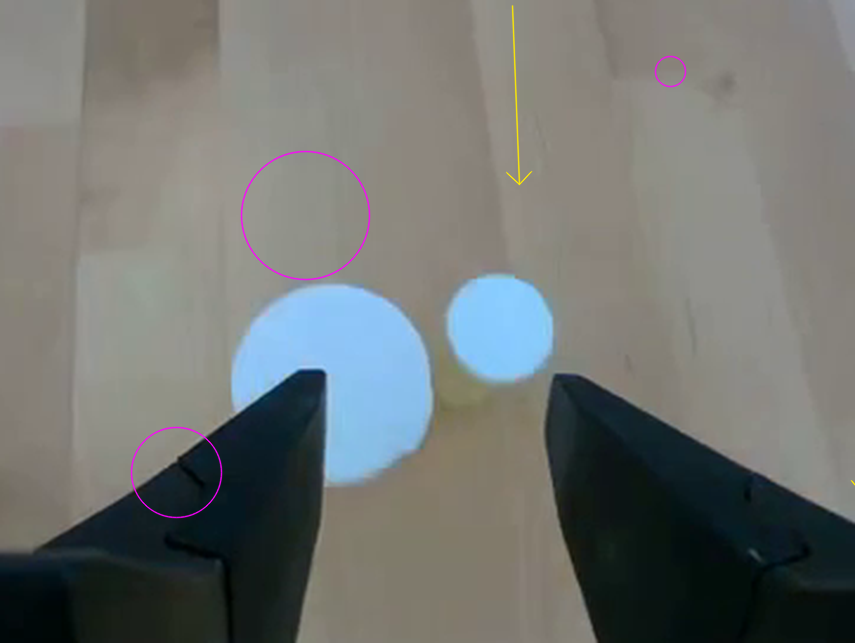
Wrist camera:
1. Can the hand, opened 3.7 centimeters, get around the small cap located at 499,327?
Yes.
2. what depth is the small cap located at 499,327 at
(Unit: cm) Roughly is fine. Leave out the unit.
18
